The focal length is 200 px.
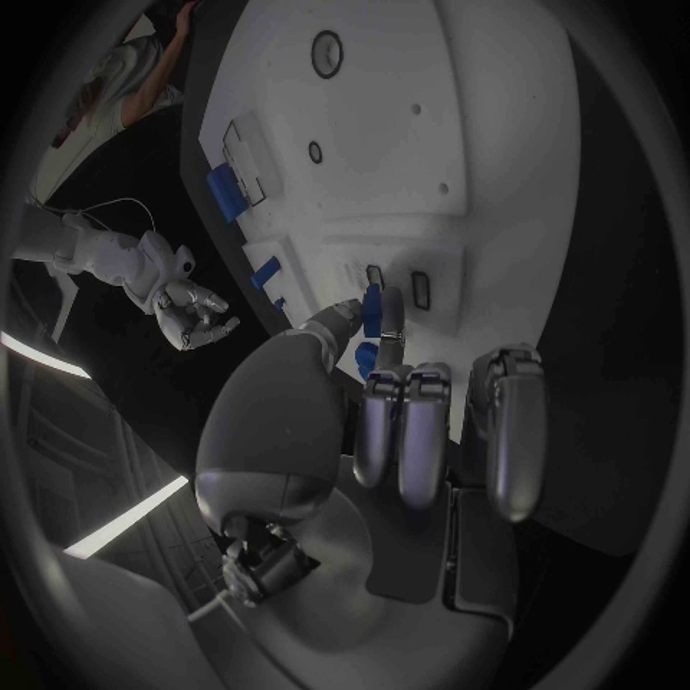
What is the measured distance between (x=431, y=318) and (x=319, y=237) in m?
0.113

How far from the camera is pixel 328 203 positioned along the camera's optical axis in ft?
0.405

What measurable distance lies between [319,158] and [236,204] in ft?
0.526

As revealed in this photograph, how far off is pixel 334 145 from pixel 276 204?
11.2cm

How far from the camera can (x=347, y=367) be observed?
12.75 inches

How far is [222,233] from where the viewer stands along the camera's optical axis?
38.8cm

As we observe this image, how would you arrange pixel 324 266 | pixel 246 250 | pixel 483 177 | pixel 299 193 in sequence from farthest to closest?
pixel 246 250 → pixel 324 266 → pixel 299 193 → pixel 483 177

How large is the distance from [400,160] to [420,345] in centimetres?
12.0

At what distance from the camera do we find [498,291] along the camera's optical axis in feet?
0.287

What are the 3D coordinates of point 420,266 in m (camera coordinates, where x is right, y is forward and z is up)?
(0.043, 0.107, 0.038)

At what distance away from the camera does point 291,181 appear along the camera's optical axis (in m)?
0.143

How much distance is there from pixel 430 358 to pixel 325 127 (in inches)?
6.38

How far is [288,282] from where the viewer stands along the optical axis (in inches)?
9.63

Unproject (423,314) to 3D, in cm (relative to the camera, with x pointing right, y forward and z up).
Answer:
(5.2, 12.9, 1.8)

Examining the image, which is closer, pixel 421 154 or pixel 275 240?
pixel 421 154

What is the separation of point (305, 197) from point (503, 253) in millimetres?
148

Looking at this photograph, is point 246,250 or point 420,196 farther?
point 246,250

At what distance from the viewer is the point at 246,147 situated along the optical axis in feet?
0.390

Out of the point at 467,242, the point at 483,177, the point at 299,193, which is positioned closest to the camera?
the point at 483,177

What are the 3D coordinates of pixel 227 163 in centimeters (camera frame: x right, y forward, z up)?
(-14.8, 17.2, 18.0)

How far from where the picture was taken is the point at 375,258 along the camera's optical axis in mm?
128

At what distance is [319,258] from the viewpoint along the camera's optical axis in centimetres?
18.8
